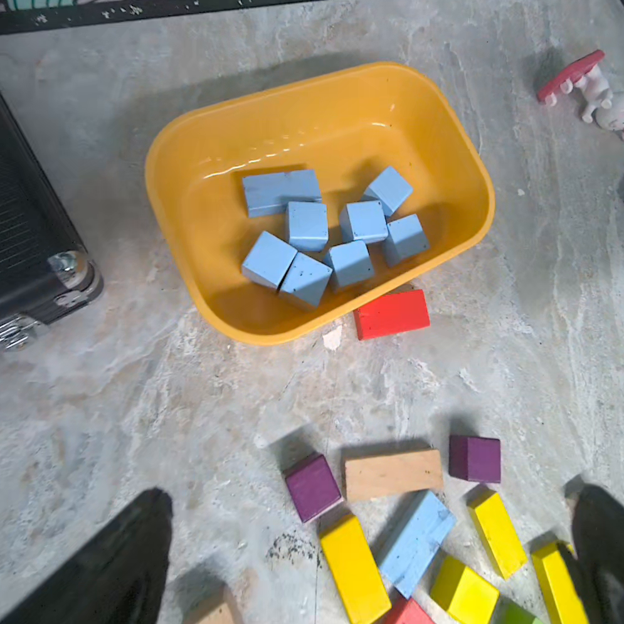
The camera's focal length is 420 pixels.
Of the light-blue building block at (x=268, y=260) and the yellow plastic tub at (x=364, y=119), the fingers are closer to the light-blue building block.
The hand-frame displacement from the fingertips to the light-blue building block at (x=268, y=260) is 0.076 meters left, 0.053 meters down and 0.218 meters forward.
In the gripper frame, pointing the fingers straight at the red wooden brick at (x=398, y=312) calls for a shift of 0.022 meters right and 0.105 meters down.
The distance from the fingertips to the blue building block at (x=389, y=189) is 0.288 meters.
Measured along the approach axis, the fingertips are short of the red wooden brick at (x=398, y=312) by 0.231 meters.
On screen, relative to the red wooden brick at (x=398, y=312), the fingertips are lower.
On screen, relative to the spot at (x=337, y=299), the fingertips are lower.
